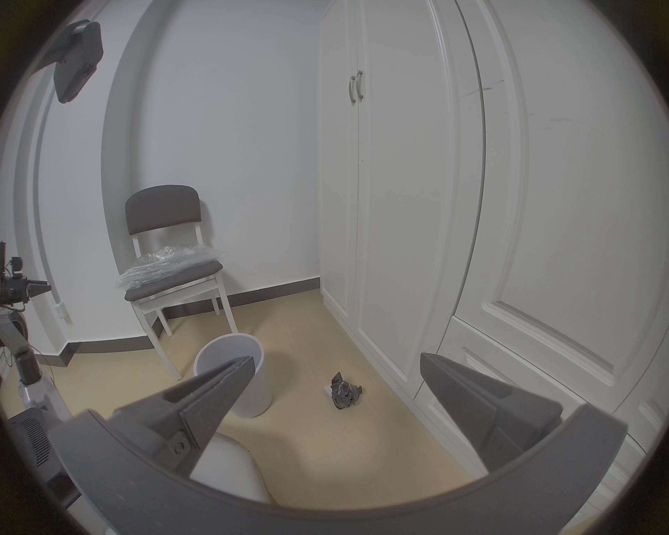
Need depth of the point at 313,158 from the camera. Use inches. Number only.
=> 40.1
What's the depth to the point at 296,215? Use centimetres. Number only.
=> 110.7
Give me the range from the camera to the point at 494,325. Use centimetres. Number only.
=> 24.9
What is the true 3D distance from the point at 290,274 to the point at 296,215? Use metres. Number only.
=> 0.404
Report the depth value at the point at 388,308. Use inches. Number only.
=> 21.5
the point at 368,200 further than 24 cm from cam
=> yes
